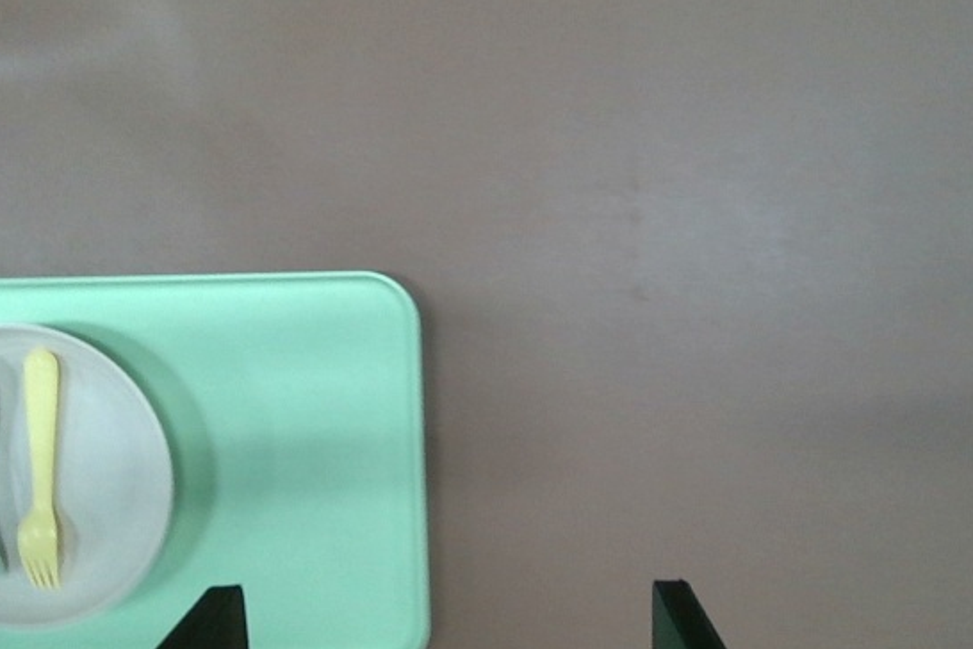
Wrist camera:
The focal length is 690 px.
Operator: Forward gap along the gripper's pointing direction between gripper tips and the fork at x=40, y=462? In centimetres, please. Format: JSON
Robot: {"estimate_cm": 27.8}
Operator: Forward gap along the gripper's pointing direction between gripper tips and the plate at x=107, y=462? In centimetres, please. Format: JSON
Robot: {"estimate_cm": 28.2}
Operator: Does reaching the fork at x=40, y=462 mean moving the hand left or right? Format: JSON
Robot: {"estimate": "left"}
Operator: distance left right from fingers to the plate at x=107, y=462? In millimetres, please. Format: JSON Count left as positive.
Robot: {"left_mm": 241}
